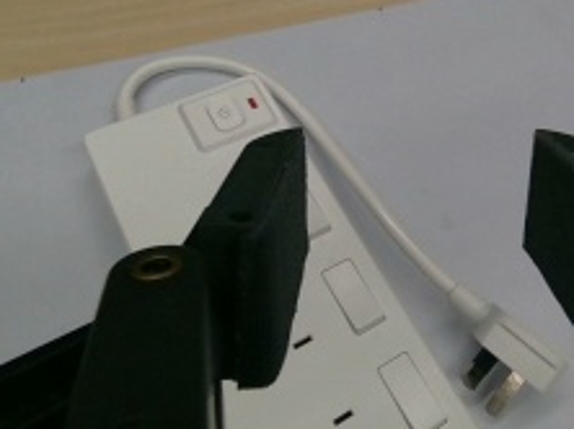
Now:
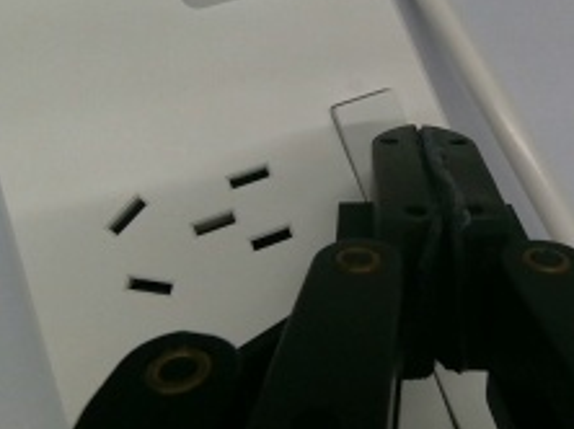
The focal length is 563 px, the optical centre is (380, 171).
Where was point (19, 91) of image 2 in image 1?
[129, 200]
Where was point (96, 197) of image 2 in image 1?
[170, 240]
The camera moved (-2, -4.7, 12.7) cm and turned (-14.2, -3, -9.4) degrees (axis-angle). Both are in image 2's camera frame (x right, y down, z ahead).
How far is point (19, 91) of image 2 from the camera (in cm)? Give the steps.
Match in image 1: (129, 200)
Lens distortion: small
Corrected for the turn = (129, 200) rotated by (14.2, 3, 9.4) degrees = (168, 21)
Shift in x = 168 − 19 = 149 px
Pixels from centre = 168 − 380 = -212 px
Depth = (focal length × move right − pixels from centre × move ahead) / shift = (563 × (-2) − (-212) × 12.7) / 149 = (-1126 − (-2692.4)) / 149 = 1566.4 / 149 = 10.5 cm
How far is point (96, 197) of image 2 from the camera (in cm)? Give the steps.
Match in image 1: (170, 240)
Lens distortion: small
Corrected for the turn = (170, 240) rotated by (14.2, 3, 9.4) degrees = (205, 68)
Shift in y = 68 − 197 = -129 px
Pixels from centre = 68 − 171 = -103 px
Depth = (focal length × move down − pixels from centre × move ahead) / shift = (563 × (-4.7) − (-103) × 12.7) / (-129) = (-2646.1 − (-1308.1)) / (-129) = -1338 / (-129) = 10.4 cm
